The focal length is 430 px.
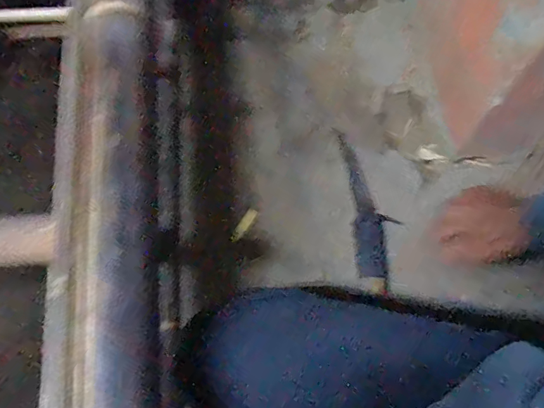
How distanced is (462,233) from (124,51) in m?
0.403

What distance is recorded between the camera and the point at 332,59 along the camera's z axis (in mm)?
776

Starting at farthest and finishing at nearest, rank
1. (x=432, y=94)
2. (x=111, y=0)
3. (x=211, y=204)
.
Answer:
(x=432, y=94)
(x=211, y=204)
(x=111, y=0)

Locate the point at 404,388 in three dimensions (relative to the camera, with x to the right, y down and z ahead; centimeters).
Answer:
(13.2, 18.4, 42.3)

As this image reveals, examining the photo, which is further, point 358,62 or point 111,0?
point 358,62

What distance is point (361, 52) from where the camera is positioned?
0.778 m

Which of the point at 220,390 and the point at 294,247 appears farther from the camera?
the point at 294,247

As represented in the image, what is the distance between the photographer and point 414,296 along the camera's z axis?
63.0 cm

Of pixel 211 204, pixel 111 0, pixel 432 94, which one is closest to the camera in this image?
pixel 111 0

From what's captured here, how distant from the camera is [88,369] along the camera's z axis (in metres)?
0.307

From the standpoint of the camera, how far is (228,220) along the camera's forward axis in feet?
2.166

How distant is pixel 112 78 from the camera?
38.7 cm

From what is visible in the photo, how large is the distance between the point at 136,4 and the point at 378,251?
475mm

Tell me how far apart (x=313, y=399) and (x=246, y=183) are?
36.7 centimetres

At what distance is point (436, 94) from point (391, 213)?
0.768ft

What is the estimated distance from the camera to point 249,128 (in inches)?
28.02

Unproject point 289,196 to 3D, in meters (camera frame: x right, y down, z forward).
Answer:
(0.029, -0.012, 0.702)

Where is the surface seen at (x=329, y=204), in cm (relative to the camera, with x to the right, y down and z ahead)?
(9.6, 0.0, 70.4)

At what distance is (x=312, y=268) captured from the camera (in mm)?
653

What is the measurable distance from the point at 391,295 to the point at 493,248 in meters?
0.198

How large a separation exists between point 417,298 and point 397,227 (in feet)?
0.385

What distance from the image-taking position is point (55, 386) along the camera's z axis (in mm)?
304

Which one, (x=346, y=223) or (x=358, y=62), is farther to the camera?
(x=358, y=62)
